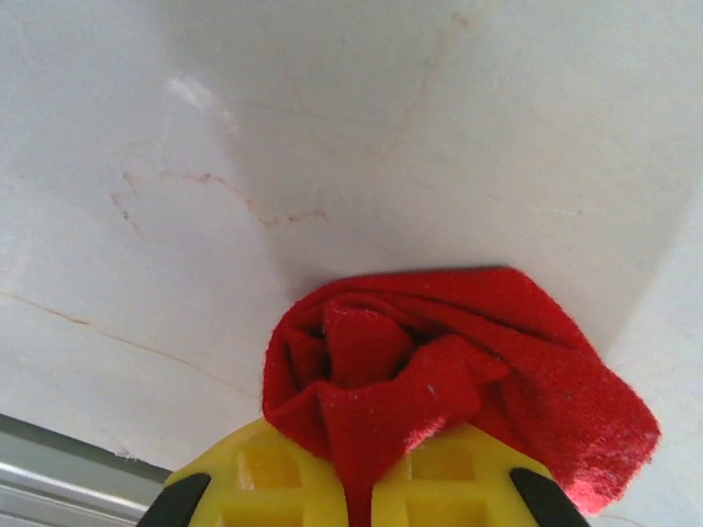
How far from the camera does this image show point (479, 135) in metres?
0.063

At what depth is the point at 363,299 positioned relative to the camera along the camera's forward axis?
0.079 meters

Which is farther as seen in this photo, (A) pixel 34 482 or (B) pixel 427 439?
(A) pixel 34 482

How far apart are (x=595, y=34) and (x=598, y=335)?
59mm

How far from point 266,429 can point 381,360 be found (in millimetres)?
24

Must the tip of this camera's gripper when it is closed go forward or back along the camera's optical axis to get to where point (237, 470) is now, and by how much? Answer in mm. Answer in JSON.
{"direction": "back", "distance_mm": 29}

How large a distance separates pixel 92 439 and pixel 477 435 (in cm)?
11.4

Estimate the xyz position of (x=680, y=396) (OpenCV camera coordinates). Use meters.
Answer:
(0.077, 0.031, 0.100)

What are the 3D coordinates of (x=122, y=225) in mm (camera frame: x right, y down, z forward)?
(-41, -7, 77)

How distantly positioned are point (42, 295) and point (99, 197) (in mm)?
32

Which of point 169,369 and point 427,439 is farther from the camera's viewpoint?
point 169,369

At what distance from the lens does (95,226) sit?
3.04 inches

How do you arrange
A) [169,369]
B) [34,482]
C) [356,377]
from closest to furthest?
[356,377] < [169,369] < [34,482]

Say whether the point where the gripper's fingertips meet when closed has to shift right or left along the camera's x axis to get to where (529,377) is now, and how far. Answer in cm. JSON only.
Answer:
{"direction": "right", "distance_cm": 3.1}

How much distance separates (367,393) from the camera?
0.069m

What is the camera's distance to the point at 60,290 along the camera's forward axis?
8.8cm

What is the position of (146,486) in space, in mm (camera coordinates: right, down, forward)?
(-77, 84, 160)

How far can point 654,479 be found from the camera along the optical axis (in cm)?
12.5

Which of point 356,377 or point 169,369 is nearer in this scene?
point 356,377

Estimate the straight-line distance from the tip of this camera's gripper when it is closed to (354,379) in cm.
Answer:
2.2

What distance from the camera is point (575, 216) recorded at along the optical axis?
0.234 feet

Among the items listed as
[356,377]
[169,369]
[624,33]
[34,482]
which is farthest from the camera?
[34,482]

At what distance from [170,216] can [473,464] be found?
0.210ft

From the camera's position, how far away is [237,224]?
75 mm

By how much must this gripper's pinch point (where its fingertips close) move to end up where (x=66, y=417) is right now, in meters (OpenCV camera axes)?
(-0.082, 0.009, 0.026)

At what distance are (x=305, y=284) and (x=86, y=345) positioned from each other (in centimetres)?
5.6

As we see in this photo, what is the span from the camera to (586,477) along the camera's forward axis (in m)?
0.087
